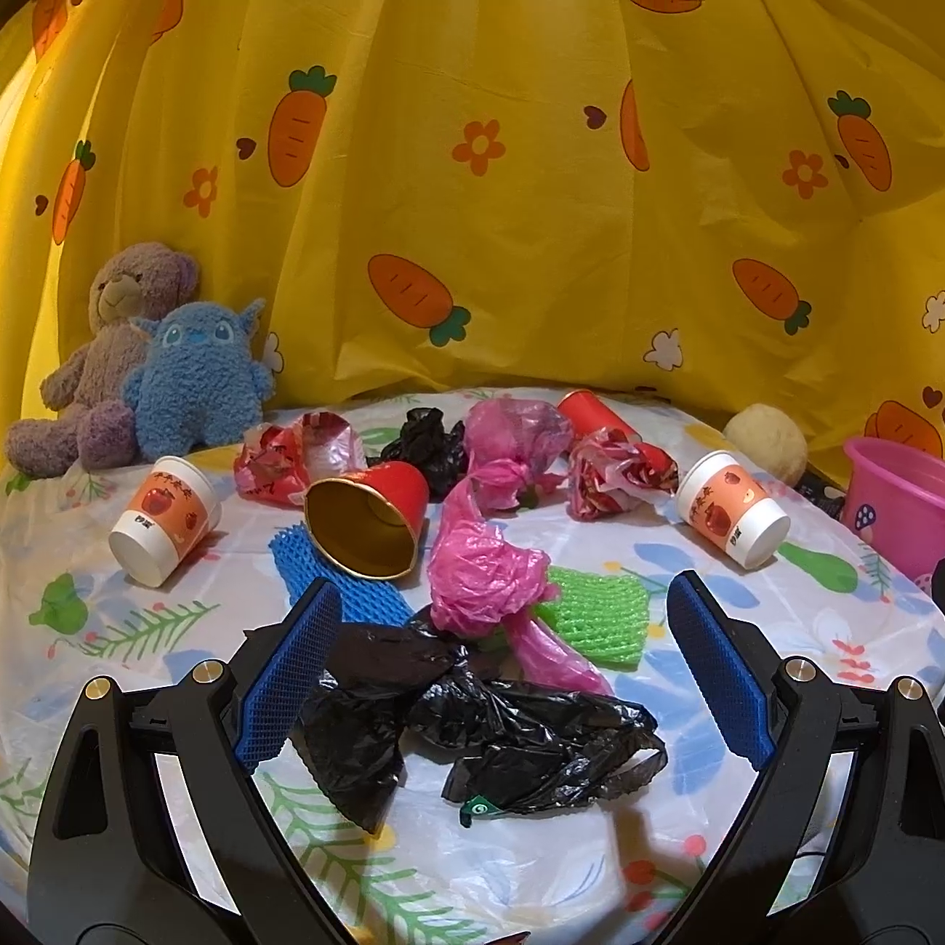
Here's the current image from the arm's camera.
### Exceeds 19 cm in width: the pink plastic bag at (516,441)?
No.

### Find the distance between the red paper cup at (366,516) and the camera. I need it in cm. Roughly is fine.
32 cm.

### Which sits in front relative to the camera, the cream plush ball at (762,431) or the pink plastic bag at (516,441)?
The pink plastic bag is nearer the lens.

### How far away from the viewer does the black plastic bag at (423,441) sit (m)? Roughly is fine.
Its depth is about 0.36 m.

